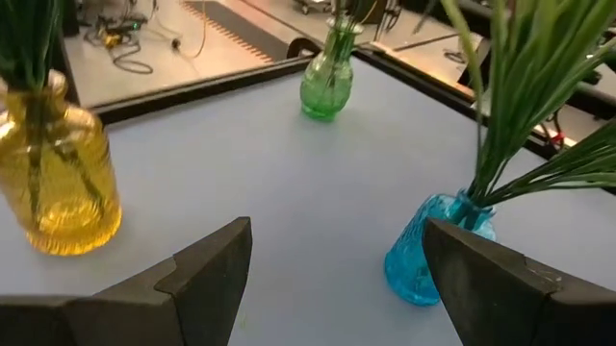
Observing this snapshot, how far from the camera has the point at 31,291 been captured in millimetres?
213

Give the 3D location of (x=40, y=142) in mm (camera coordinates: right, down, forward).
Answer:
(-162, -20, 185)

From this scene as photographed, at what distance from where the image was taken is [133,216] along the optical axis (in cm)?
27.5

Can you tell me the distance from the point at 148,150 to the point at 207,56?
2336 mm

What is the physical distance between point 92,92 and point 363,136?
1.891m

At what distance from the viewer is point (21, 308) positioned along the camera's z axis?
35 mm

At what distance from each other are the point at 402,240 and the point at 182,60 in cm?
241.9

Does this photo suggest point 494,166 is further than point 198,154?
No

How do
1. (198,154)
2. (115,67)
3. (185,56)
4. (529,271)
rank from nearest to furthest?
(529,271) < (198,154) < (115,67) < (185,56)

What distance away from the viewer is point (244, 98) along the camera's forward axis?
46.8cm

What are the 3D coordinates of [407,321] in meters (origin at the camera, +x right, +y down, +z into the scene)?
(0.083, 0.125, 0.265)

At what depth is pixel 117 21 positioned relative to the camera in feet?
8.092

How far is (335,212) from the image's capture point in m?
0.339

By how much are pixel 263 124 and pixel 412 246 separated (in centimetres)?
26.1

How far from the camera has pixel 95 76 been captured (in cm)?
187.8

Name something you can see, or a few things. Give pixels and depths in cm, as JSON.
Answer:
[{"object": "blue vase", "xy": [409, 256], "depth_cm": 26.6}]

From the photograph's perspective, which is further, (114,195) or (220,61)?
(220,61)

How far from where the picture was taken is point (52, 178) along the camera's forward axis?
196mm
